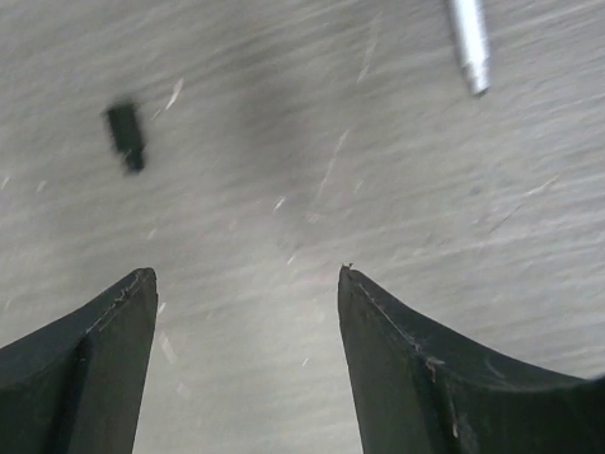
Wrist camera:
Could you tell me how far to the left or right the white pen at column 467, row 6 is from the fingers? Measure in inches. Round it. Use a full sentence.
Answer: Laterally, the white pen at column 467, row 6 lies away from the gripper tips by 4 inches to the right.
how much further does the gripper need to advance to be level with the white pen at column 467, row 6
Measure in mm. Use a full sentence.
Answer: Looking down the gripper's axis, the fingertips are behind the white pen at column 467, row 6 by 116 millimetres.
